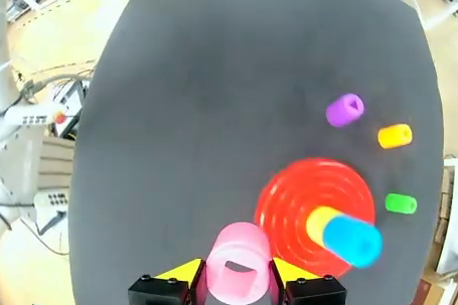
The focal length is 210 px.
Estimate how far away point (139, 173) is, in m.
0.272
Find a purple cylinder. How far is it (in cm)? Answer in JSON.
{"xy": [347, 110], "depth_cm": 22.8}
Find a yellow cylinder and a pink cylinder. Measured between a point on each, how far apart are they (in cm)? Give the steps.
Yellow cylinder: pixel (394, 136), depth ≈ 24.6 cm
Pink cylinder: pixel (242, 242), depth ≈ 11.2 cm
Offset across the image ≈ 23.8 cm
Depth offset = 24.6 − 11.2 = 13.4 cm
Distance = √(offset across the image² + depth offset²) = √(23.8² + 13.4²) = 27.3 cm
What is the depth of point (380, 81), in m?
0.269
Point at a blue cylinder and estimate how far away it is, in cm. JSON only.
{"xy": [351, 239], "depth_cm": 16.8}
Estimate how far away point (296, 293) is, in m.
0.077
